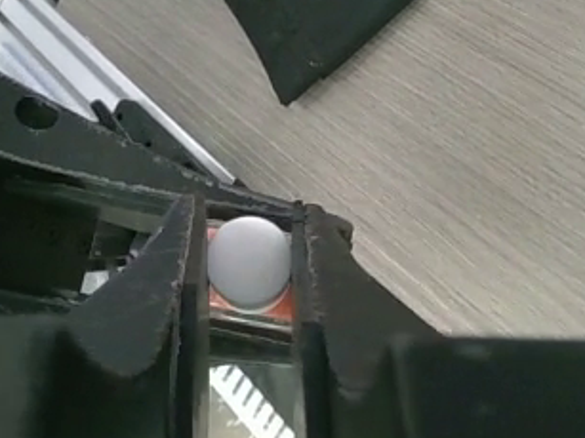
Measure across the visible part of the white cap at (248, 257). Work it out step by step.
True size ≈ 1.6 cm
Edge pixels: (248, 216), (248, 311)
Size in pixels = 311 - 216 = 95 px
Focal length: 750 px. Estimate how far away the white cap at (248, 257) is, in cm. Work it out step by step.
Distance from the camera = focal length × true size / size in pixels = 750 × 1.6 / 95 = 12.6 cm
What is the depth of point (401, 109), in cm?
44.7
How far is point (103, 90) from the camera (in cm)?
61.2
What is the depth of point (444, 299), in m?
0.421
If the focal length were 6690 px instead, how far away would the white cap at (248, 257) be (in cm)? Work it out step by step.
Distance from the camera = focal length × true size / size in pixels = 6690 × 1.6 / 95 = 112.7 cm
